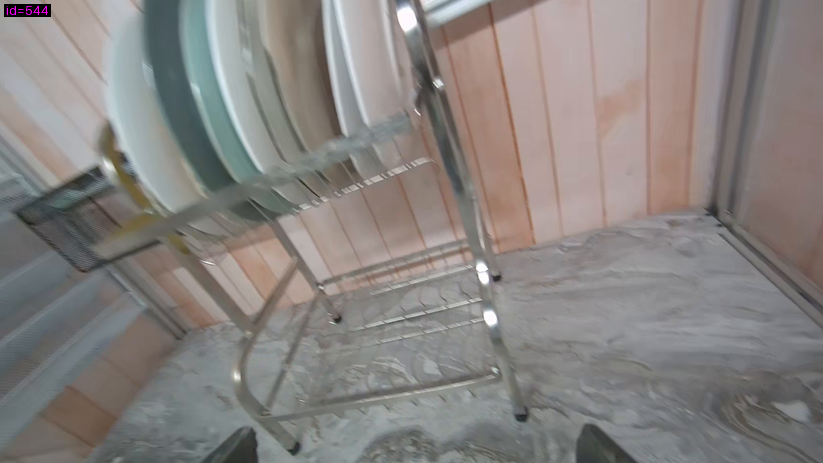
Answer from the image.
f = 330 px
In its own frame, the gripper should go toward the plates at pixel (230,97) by 0.137 metres left and 0.080 metres up.
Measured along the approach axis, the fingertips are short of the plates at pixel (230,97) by 0.193 metres.
